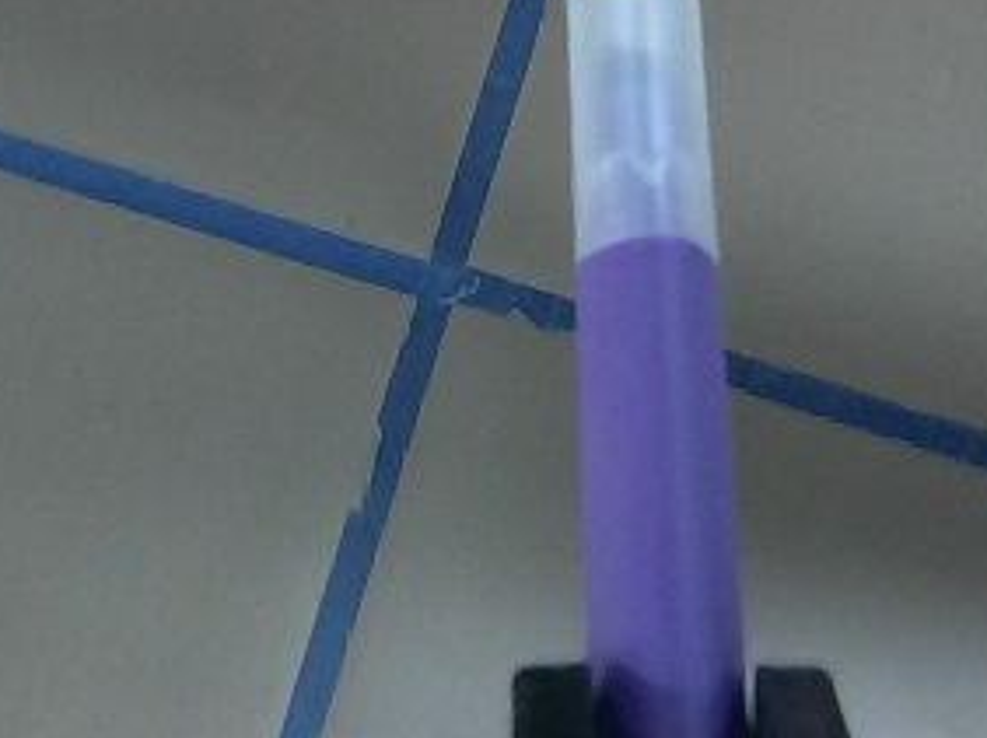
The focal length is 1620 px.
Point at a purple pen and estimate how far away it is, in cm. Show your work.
Position in the image: (659, 498)
Edge pixels: (582, 496), (735, 484)
Span in the image = sqrt((735 - 582)**2 + (496 - 484)**2) = 153 px
Actual span ~ 1.5 cm
Distance from the camera = focal length * actual span / span in the image = 1620 * 1.5 / 153 = 15.9 cm
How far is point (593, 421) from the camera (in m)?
0.164
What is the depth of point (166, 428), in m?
0.420
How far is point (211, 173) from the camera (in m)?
0.423
